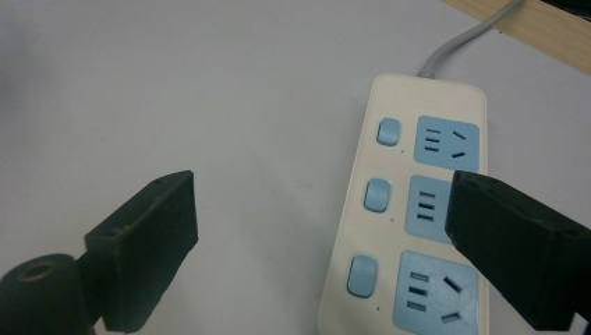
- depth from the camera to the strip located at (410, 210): 6 in
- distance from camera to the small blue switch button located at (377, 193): 6 in
